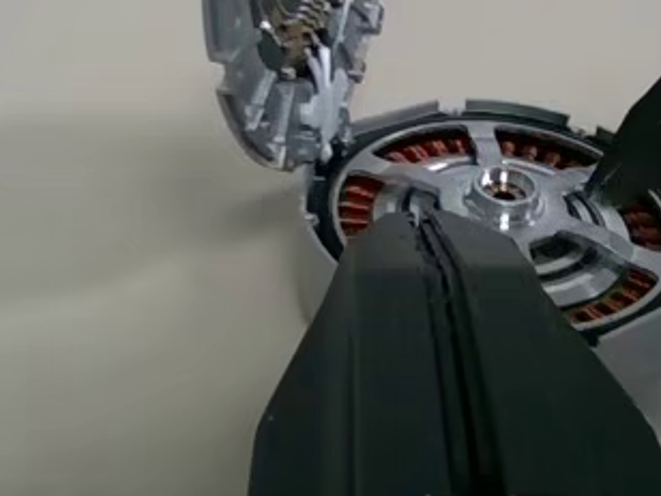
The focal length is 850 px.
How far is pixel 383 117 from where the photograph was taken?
221mm

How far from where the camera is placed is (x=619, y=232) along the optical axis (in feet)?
0.623

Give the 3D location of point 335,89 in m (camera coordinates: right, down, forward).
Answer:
(0.001, -0.040, 0.207)

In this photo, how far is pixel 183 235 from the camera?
224 mm

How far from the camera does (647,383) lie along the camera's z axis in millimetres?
185

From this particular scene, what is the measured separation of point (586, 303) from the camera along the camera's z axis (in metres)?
0.177

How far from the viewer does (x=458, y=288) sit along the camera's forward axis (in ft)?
0.248

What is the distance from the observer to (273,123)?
179 millimetres

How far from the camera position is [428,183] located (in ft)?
0.657

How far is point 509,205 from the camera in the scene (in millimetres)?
186
